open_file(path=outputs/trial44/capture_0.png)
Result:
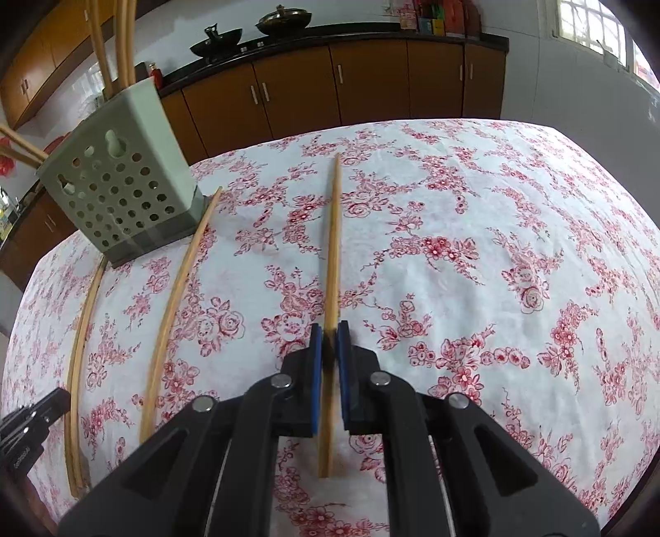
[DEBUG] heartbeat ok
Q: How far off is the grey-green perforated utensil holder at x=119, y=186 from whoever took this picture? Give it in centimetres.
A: Depth: 14.1 centimetres.
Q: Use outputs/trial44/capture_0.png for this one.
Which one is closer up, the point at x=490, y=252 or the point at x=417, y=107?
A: Pretty sure it's the point at x=490, y=252.
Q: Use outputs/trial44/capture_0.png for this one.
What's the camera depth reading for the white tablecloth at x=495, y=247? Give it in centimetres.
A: 14.6 centimetres or so.
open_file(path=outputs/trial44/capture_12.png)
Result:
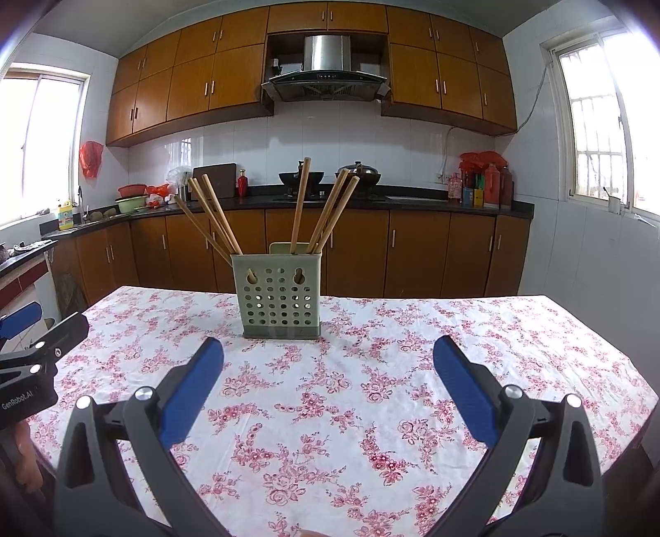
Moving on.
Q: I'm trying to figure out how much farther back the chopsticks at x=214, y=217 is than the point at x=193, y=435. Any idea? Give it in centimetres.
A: Depth difference is 11.3 centimetres.
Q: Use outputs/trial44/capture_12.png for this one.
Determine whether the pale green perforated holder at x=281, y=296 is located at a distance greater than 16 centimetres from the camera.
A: yes
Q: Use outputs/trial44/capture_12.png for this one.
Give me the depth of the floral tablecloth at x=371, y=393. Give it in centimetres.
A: 27.8 centimetres from the camera.
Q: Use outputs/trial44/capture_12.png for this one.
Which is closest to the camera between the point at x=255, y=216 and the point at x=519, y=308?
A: The point at x=519, y=308 is closer to the camera.
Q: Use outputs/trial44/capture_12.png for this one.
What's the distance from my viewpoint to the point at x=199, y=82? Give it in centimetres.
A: It's about 130.4 centimetres away.
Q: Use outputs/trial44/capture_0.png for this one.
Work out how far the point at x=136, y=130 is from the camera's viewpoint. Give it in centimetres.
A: 11.6 centimetres from the camera.
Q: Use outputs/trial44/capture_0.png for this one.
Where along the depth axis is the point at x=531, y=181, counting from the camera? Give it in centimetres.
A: It's about 19.0 centimetres away.
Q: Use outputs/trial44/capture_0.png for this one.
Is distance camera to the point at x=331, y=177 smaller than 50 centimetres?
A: yes
